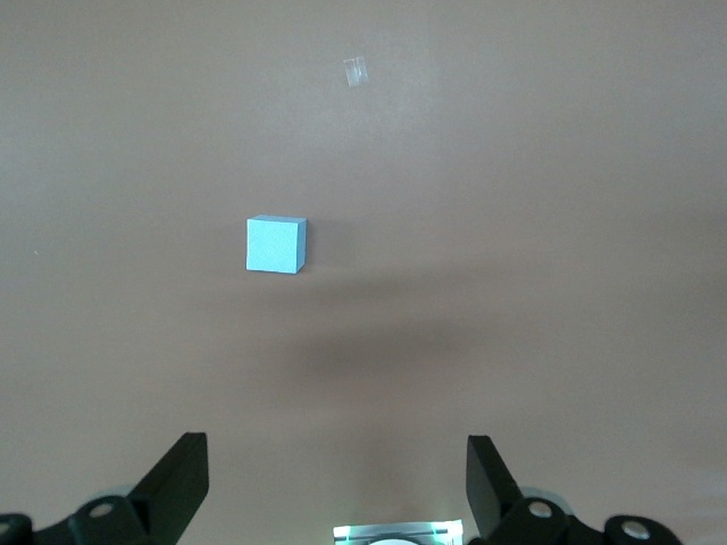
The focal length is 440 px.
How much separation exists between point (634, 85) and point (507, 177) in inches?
7.03

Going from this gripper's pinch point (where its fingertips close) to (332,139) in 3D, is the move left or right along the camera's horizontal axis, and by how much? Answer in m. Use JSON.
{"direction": "left", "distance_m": 0.032}

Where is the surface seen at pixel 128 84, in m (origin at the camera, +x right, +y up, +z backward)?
(-0.285, 0.231, -0.522)

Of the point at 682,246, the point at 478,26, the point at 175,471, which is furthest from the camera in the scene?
the point at 682,246

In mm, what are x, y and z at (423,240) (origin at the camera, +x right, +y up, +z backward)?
(71, 48, -562)

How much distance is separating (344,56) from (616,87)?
32.3 centimetres

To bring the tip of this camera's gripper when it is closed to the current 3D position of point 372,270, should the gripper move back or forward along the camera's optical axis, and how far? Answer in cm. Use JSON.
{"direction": "forward", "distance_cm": 40.8}

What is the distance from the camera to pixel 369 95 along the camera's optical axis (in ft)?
1.71

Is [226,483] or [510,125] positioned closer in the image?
[510,125]

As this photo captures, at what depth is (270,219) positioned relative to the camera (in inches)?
20.28

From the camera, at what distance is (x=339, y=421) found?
0.62m

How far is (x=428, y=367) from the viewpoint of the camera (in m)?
0.60

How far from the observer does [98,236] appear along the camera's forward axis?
1.857 ft

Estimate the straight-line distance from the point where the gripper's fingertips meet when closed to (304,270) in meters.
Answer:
0.42

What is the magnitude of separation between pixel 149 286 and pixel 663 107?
681mm

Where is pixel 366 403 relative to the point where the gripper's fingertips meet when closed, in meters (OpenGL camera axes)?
(0.009, -0.115, -0.452)

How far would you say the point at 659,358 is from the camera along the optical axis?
0.59 m

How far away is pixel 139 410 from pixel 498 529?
64.5 centimetres

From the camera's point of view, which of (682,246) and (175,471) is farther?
(682,246)

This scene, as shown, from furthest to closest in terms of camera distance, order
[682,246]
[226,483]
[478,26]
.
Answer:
[226,483]
[682,246]
[478,26]

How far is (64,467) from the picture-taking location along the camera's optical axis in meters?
0.65

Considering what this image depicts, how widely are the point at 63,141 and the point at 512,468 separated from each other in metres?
0.74

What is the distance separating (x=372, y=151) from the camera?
0.54m

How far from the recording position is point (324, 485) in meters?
0.65

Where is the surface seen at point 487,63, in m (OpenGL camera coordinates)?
(0.141, 0.251, -0.512)

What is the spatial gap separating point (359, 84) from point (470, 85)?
132 mm

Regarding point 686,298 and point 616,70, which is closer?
point 616,70
